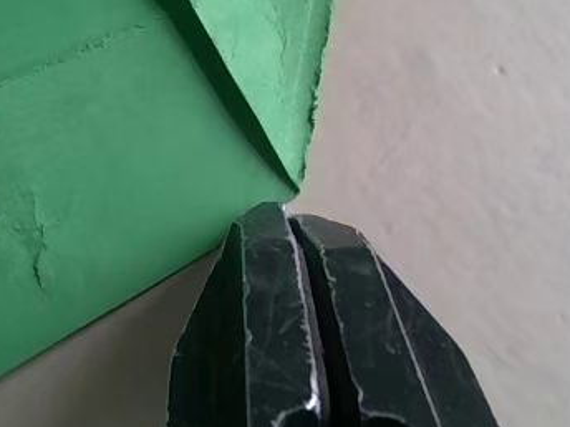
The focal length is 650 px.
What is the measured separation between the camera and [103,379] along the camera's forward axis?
0.099 m

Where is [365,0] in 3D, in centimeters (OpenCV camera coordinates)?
(1.5, -4.0, 11.9)

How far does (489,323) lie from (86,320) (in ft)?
0.203

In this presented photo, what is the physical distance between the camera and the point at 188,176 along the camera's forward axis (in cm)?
10.6

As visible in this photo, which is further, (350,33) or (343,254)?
(350,33)

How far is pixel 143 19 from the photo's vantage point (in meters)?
0.113

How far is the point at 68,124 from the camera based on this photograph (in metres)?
0.105

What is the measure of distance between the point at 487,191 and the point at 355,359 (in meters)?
0.056

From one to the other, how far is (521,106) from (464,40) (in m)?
0.016

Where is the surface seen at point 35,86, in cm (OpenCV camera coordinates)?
(-4.3, -2.2, 10.7)

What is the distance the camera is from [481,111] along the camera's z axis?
11.5cm

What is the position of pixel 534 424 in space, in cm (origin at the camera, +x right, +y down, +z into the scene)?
(3.6, 3.0, 9.9)

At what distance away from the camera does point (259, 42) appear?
4.48 inches

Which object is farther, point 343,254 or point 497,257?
point 497,257

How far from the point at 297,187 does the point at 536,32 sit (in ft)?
0.182

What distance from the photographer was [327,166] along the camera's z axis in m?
0.110

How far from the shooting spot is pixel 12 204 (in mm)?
101

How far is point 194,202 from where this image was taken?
10.5cm

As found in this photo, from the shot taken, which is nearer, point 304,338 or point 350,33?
point 304,338

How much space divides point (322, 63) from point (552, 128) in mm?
42

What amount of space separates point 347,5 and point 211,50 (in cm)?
2.7
